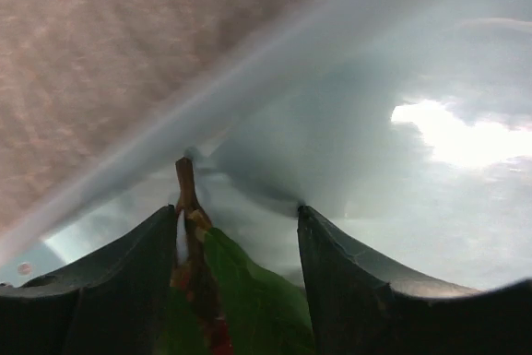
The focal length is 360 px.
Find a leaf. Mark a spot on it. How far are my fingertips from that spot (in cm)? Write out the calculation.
Where the fingertips would meet: at (236, 210), depth ≈ 14.9 cm
Leaf: at (266, 307), depth ≈ 12.0 cm
Forward = object depth − fingertip depth = 12.0 − 14.9 = -2.9 cm
Right of the fingertips ≈ 1.0 cm
Down from the fingertips ≈ 2.9 cm
Distance = √(forward² + right² + down²) = √((-2.9)² + 1.0² + 2.9²) = 4.2 cm
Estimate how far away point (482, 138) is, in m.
0.113
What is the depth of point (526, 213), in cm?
12.1
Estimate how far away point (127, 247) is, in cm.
9.8
